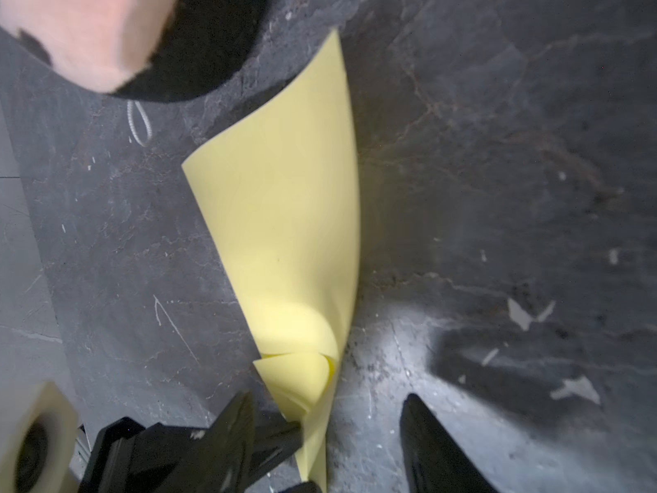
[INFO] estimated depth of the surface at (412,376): 11cm
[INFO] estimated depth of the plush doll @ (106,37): 7cm
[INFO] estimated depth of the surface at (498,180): 8cm
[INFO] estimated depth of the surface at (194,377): 21cm
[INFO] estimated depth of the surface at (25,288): 45cm
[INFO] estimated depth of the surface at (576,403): 8cm
